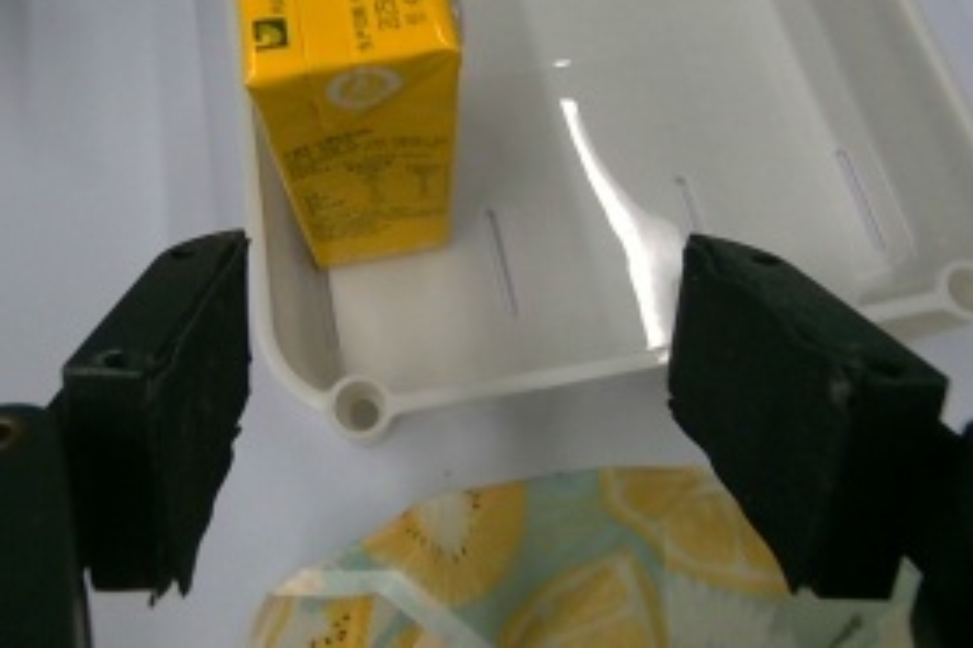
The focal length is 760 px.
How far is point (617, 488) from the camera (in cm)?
17.0
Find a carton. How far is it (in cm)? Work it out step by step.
Pixel: (348, 33)
Endpoints: (241, 59), (454, 18)
Apparent size = √((454 − 241)² + (59 − 18)²) = 217 px
Actual size ≈ 4.1 cm
Distance from the camera = focal length × actual size ÷ apparent size = 760 × 4.1 ÷ 217 = 14.4 cm
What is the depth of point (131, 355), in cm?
7.0
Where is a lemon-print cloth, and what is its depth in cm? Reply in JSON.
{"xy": [523, 572], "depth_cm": 16.3}
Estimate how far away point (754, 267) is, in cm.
8.8
